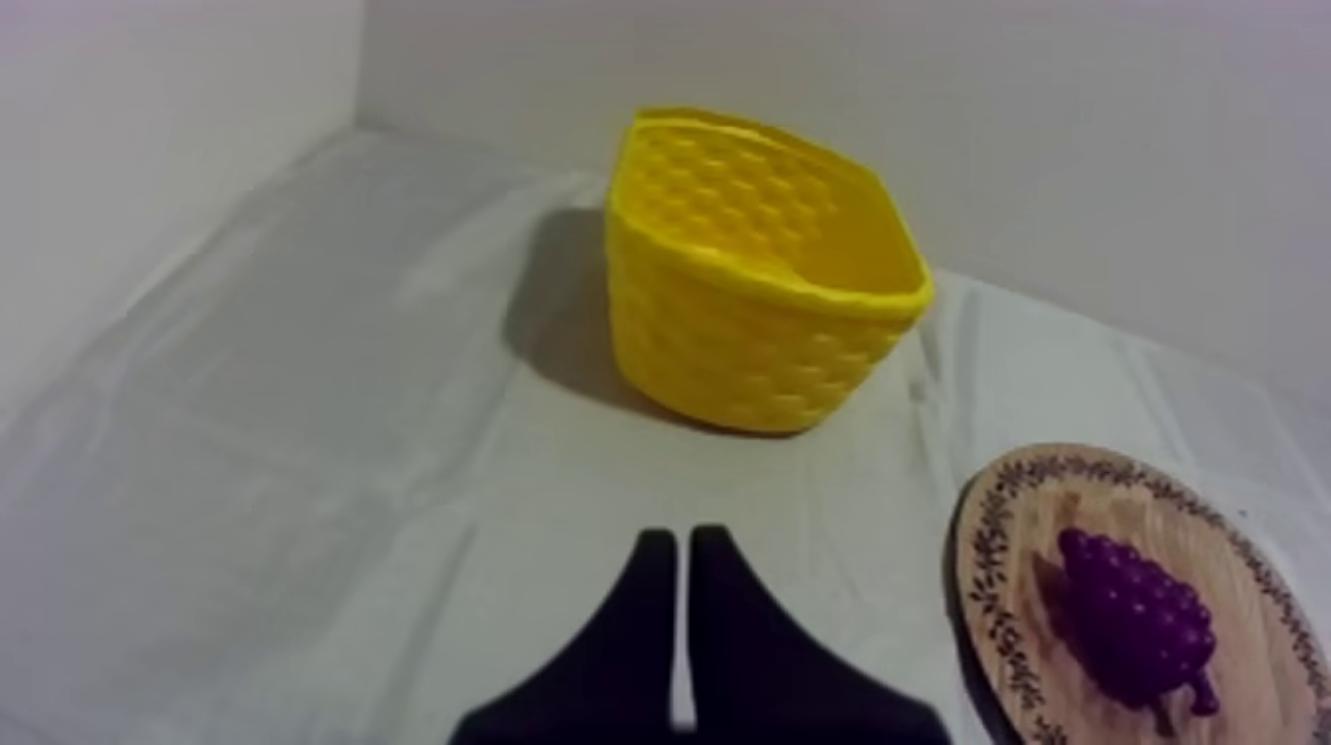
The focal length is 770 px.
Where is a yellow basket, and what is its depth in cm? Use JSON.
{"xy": [773, 286], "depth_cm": 37.7}
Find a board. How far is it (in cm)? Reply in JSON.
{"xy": [1050, 488], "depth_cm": 46.7}
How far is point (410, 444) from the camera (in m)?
0.388
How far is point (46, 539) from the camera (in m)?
0.280
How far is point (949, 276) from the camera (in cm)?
68.9
